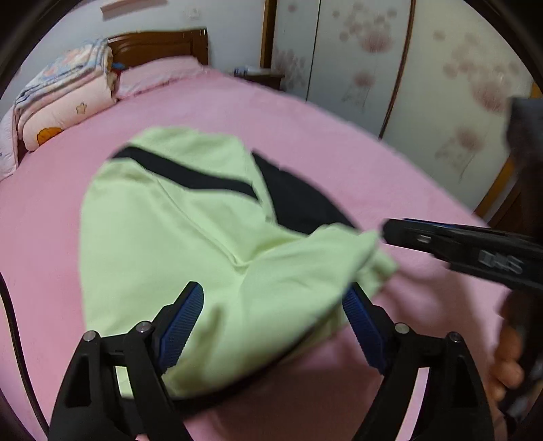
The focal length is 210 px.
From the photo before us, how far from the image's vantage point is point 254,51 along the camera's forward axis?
4.574 ft

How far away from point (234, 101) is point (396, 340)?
0.77m

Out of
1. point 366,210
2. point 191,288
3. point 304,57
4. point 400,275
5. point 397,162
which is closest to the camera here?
point 191,288

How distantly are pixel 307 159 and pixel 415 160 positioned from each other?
3.087ft

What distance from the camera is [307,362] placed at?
16.1 cm

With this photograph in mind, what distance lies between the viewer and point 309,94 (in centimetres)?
137.6

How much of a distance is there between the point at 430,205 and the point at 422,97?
0.88 metres

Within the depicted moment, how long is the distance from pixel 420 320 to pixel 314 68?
1670mm

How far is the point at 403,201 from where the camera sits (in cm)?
32.1

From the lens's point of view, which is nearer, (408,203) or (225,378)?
(225,378)

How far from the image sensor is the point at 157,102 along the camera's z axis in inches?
26.17

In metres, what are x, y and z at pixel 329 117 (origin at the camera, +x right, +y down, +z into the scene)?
(0.185, -0.351, 0.569)

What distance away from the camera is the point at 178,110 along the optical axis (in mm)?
574

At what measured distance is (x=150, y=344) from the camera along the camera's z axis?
6.0 cm

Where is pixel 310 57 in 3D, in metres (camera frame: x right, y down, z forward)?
(0.304, -1.311, 1.163)

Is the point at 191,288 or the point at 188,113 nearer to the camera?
the point at 191,288

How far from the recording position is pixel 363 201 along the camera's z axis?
12.27 inches

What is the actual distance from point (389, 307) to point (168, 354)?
8.81 inches

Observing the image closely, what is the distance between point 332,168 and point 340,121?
0.31 metres

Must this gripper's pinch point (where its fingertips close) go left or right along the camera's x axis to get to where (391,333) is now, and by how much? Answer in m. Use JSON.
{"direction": "right", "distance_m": 0.047}

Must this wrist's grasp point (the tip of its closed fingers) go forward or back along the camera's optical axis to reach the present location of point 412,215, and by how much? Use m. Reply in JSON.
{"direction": "forward", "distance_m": 0.168}

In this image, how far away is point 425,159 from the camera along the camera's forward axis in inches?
33.58

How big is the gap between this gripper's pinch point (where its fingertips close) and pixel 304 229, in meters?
0.11

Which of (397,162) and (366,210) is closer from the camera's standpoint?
(366,210)

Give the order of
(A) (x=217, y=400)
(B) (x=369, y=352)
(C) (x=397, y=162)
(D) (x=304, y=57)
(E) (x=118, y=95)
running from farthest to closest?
(D) (x=304, y=57), (E) (x=118, y=95), (C) (x=397, y=162), (A) (x=217, y=400), (B) (x=369, y=352)

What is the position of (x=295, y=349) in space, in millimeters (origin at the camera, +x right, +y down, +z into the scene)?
(23, 108, 165)

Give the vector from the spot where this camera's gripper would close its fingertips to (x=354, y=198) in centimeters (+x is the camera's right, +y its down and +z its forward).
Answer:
(13.5, -8.4, 18.4)
